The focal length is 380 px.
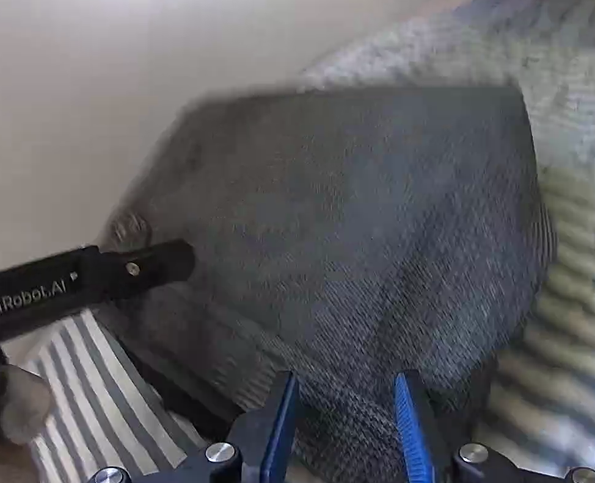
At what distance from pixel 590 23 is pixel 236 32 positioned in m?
0.634

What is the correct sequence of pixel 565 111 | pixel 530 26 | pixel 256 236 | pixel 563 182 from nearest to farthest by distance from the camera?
pixel 256 236
pixel 563 182
pixel 565 111
pixel 530 26

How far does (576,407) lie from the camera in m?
0.128

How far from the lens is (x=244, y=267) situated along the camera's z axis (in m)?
0.168

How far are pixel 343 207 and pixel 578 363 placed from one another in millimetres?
142

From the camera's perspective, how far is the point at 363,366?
0.120 meters

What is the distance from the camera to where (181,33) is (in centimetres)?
32.6

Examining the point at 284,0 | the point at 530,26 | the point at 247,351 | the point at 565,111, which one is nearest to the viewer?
the point at 247,351

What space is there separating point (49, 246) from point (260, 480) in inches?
14.06

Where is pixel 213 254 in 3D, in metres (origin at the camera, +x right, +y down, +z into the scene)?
(-0.041, 0.006, 0.181)

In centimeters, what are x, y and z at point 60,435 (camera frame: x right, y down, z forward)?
(-19.8, 14.7, 22.8)

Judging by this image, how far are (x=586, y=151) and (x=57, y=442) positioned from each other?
492mm

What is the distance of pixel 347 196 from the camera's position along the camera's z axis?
162 millimetres

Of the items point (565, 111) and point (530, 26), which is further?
point (530, 26)

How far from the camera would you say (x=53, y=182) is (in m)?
0.302

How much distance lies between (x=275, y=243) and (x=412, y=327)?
72mm

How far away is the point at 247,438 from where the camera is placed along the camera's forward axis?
8.0 centimetres

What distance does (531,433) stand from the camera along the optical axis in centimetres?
13.1

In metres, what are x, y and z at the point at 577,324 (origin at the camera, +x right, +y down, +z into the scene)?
(0.148, 0.041, 0.155)

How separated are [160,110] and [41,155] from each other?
129 mm

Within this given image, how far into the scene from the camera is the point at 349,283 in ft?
0.448

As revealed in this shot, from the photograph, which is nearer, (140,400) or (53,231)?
(140,400)

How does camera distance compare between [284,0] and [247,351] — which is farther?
[284,0]
